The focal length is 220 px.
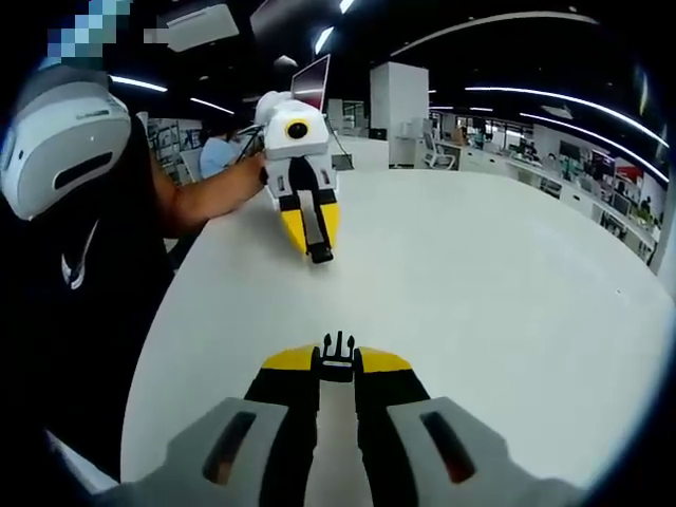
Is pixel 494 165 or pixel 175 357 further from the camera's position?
pixel 494 165

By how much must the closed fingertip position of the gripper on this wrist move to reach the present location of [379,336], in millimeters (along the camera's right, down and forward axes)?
(19, 7, 22)

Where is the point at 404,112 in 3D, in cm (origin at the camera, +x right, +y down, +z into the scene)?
(138.2, -284.8, 382.2)

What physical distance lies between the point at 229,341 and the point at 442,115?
6.33 meters

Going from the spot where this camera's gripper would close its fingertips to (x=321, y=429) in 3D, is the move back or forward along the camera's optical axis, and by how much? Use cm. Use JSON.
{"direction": "back", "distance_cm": 3.5}

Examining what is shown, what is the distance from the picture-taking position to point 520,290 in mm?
171

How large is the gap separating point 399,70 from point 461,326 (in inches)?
202.01

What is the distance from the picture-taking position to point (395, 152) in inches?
165.58

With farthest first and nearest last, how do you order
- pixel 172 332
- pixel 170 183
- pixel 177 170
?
1. pixel 177 170
2. pixel 170 183
3. pixel 172 332

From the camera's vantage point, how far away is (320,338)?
15.0 centimetres

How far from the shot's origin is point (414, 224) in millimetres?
307

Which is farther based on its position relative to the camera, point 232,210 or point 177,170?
point 177,170

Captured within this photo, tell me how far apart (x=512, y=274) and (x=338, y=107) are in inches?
241.03

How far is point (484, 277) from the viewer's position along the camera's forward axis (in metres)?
0.20

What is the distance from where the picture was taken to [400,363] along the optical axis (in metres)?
0.09

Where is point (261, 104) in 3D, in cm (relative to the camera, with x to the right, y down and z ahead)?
(-9.0, -17.4, 21.2)

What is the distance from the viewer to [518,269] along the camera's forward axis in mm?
200

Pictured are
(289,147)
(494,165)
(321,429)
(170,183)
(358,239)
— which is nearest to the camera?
(321,429)

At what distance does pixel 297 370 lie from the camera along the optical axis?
84 millimetres

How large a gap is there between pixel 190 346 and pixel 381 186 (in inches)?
18.51

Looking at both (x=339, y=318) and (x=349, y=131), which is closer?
(x=339, y=318)

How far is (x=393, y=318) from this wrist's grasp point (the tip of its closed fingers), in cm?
4.8

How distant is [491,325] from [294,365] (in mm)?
156

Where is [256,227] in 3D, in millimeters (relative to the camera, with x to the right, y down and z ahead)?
(-121, -34, 318)

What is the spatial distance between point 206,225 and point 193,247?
0.08 m

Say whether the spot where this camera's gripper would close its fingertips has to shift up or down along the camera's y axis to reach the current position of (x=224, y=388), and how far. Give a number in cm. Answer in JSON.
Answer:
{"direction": "down", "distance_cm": 3.4}

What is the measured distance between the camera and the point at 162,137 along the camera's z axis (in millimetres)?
3641
